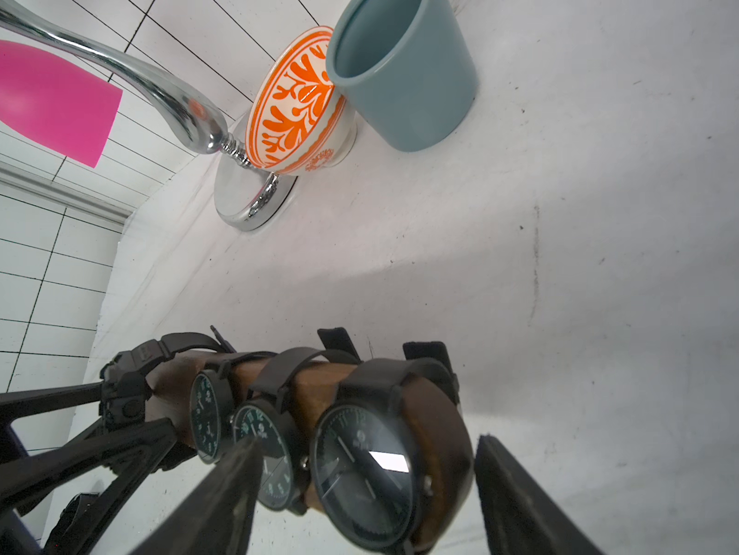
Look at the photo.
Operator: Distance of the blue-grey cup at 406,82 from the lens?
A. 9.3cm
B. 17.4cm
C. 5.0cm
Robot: B
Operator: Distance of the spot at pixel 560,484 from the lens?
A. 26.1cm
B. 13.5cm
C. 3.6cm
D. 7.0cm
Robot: B
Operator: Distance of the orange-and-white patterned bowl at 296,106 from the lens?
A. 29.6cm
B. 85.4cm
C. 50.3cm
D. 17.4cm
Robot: A
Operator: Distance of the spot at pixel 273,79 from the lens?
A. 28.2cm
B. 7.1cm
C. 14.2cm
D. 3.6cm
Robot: A
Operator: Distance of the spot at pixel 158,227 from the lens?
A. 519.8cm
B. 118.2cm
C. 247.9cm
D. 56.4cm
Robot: D
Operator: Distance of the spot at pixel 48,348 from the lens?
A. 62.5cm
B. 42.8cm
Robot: A
